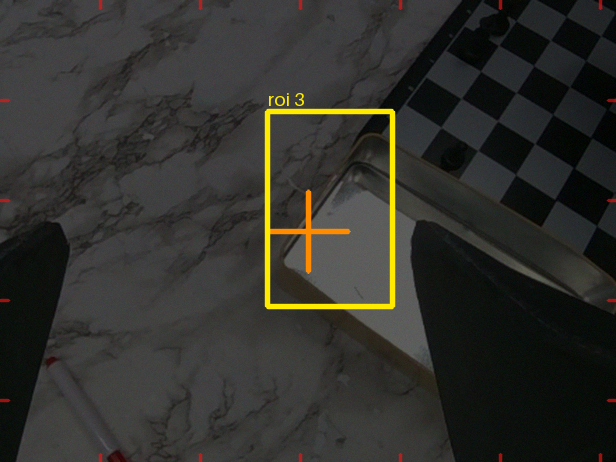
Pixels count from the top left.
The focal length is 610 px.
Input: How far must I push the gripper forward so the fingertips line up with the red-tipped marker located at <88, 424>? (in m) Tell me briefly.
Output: Approx. 0.033 m.
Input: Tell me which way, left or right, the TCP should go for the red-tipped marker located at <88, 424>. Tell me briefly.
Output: Easy: left.
